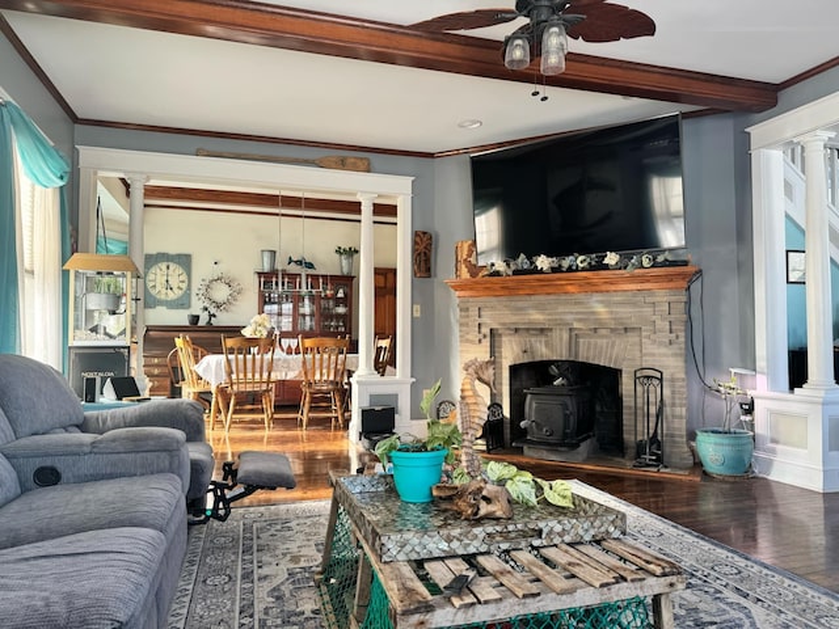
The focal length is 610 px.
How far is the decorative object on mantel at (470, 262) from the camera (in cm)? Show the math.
Opposite edges: (470, 240), (470, 278)
Real span: about 34.8 cm
Span in the image = 278 - 240 = 38 px
Depth = focal length * real span / span in the image = 610 * 34.8 / 38 = 558.6 cm
